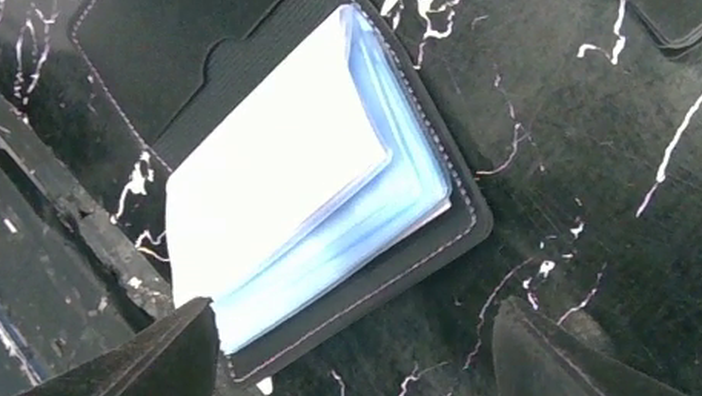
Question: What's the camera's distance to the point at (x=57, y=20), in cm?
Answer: 29.1

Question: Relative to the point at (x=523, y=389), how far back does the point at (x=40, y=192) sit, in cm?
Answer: 20.5

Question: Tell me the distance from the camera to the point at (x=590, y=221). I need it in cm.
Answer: 17.3

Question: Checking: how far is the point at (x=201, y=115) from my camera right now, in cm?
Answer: 23.9

